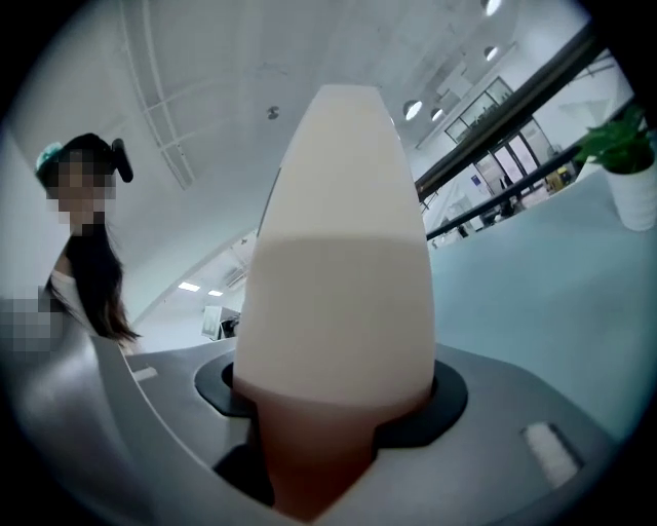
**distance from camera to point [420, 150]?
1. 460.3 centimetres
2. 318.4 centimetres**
1

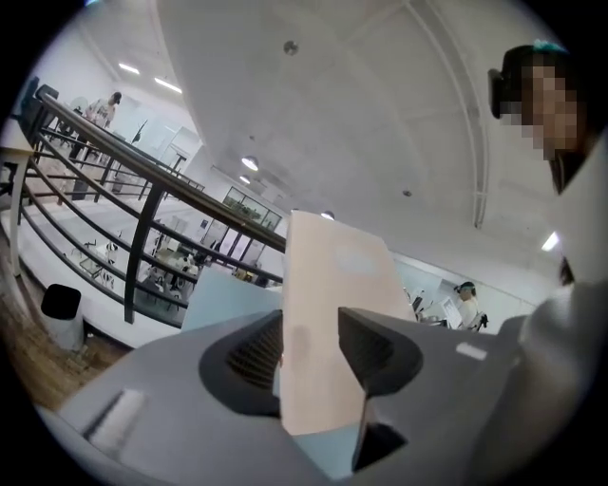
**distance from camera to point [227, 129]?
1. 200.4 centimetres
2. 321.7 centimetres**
2

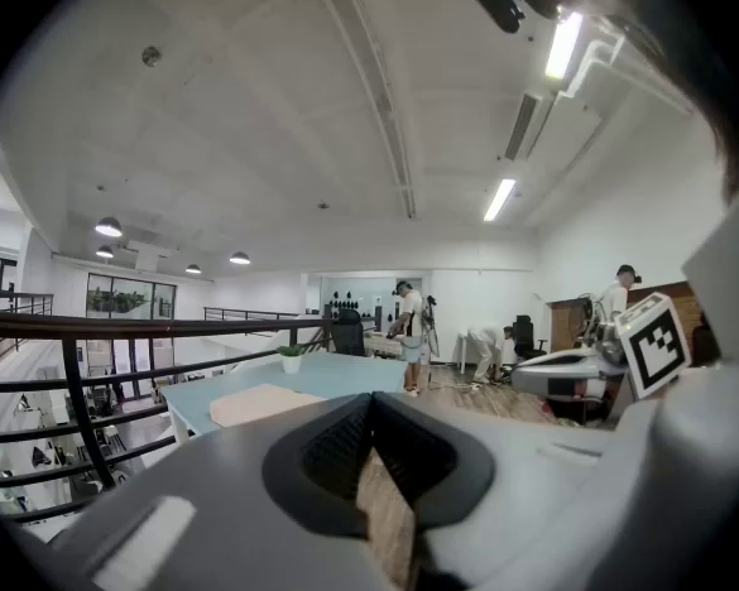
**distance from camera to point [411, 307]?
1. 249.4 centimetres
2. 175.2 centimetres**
1

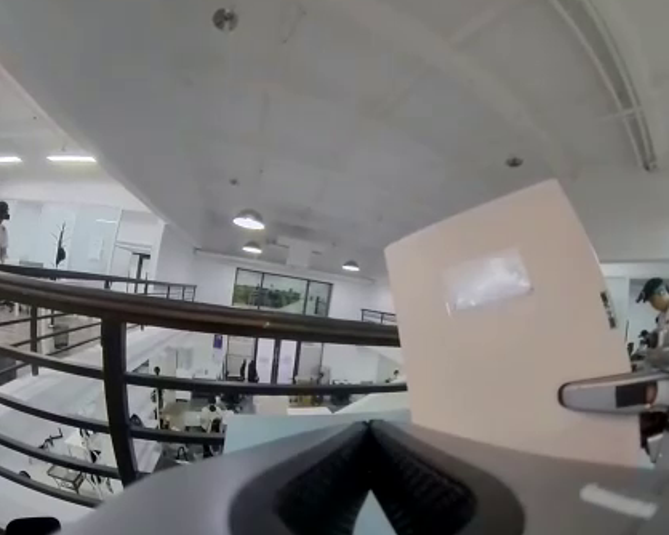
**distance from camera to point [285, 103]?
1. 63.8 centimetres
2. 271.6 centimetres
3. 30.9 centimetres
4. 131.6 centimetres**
2

